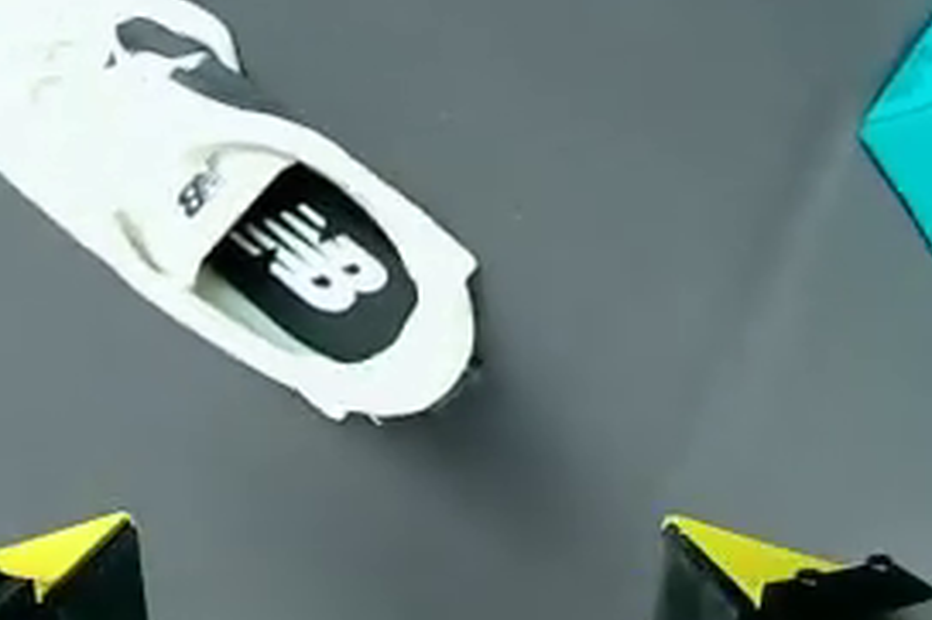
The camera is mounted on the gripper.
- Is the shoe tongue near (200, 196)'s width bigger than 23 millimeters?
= Yes
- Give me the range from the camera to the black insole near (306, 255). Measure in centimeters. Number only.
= 27.7
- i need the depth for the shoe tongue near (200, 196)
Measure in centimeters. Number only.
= 22.3
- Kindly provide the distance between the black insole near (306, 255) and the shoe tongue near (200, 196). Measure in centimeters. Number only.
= 6.3
